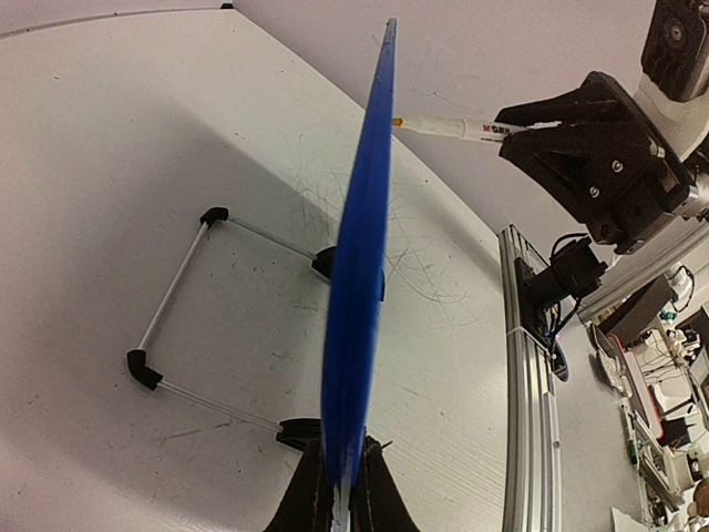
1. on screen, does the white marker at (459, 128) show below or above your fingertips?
The white marker at (459, 128) appears above the fingertips in the photo.
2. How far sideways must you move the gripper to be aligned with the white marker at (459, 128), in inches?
2.0 inches right, approximately.
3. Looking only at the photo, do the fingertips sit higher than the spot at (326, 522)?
Yes.
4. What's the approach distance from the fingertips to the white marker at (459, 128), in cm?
10.4 centimetres ahead.
